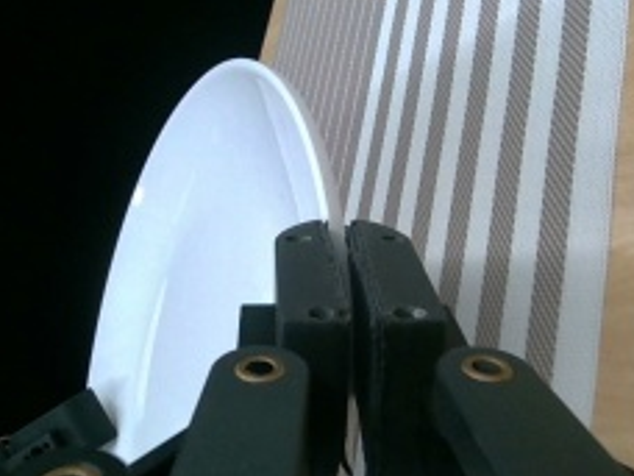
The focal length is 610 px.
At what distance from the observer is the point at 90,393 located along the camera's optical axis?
244 mm

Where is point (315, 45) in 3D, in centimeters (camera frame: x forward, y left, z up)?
(42.1, 0.2, 13.4)

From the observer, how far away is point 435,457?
75 mm

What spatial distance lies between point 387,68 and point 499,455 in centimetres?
29.6

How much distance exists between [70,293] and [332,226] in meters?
1.020

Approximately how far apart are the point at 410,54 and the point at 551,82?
0.335 feet

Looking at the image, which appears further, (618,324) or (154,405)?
(154,405)

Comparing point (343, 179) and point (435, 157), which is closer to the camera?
point (435, 157)

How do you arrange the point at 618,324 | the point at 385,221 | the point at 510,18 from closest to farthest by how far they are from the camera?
the point at 618,324, the point at 510,18, the point at 385,221

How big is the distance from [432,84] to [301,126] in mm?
175

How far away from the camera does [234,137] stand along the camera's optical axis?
204 millimetres

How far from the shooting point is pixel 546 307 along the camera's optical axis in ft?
0.663

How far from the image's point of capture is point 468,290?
23.4cm

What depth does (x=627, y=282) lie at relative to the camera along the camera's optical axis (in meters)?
0.181

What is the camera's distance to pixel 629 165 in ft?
0.624

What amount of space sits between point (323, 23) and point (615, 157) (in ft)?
0.889

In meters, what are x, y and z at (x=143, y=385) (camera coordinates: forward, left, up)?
(0.241, 0.071, -0.060)

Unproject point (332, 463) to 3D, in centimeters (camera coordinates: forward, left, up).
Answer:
(8.1, -0.2, -3.0)

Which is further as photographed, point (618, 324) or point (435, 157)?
point (435, 157)

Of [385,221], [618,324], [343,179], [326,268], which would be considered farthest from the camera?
[343,179]

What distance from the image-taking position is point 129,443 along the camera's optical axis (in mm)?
235

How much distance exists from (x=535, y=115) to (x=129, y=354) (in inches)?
7.33

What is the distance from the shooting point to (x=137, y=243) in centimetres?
24.6
